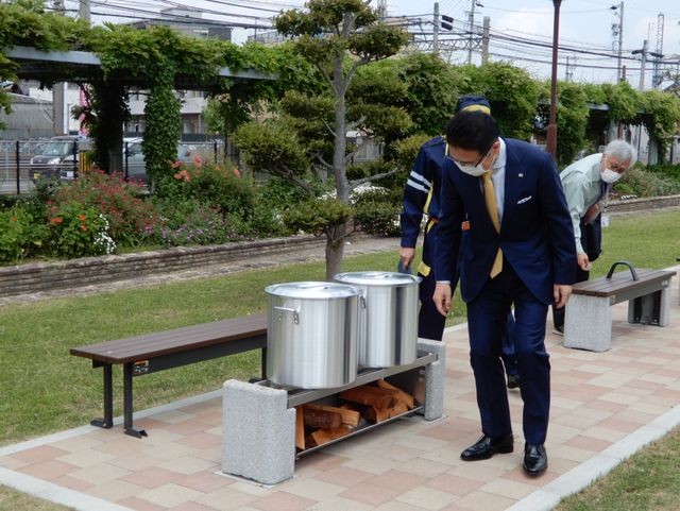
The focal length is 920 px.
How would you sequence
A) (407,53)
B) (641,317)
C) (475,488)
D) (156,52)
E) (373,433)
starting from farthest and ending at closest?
(407,53) → (156,52) → (641,317) → (373,433) → (475,488)

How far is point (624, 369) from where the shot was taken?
7375 mm

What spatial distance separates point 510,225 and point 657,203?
2363cm

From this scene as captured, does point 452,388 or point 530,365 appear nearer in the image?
point 530,365

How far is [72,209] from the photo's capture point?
12.3 m

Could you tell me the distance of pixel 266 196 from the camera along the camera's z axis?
1738cm

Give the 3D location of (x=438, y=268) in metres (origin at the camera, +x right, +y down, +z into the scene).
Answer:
(0.55, 0.07, 5.13)

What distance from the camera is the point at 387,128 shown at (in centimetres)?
1055

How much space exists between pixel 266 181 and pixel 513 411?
41.4 feet

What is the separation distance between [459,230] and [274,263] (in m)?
8.87

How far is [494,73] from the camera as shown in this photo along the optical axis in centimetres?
2295

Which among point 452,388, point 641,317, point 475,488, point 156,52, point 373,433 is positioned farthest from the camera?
point 156,52

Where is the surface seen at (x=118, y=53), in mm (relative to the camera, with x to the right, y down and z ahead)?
(-3558, -3243, 14773)

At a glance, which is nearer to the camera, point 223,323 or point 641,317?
point 223,323

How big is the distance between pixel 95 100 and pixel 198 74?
3430 mm

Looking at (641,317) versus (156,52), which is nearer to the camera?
(641,317)

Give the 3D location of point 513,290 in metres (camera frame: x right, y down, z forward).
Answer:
(0.92, 0.18, 4.85)

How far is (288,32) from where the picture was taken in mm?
10297

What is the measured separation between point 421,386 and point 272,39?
56252 millimetres

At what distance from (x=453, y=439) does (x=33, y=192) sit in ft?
35.6

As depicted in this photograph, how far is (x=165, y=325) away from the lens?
8.91m

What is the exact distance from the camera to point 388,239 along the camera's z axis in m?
17.7

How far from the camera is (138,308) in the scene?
9.83 meters
